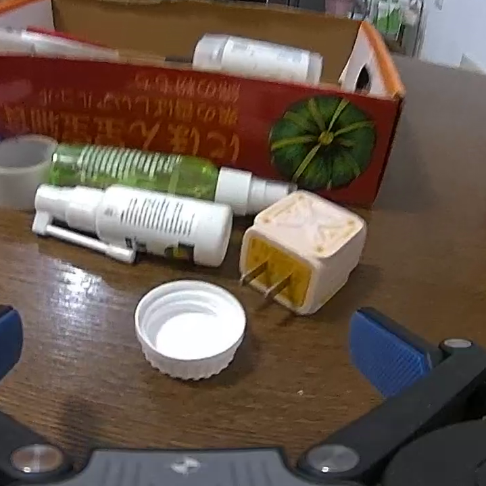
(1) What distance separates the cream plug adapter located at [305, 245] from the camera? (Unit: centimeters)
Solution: 20.0 cm.
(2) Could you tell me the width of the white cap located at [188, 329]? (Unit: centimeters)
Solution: 4.1 cm.
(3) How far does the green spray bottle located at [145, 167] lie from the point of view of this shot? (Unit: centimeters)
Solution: 25.2 cm.
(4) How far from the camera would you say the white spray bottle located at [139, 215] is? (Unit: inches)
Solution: 8.9 in.
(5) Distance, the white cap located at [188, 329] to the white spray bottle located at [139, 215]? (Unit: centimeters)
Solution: 6.2 cm.
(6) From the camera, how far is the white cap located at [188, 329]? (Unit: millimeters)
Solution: 188 mm.
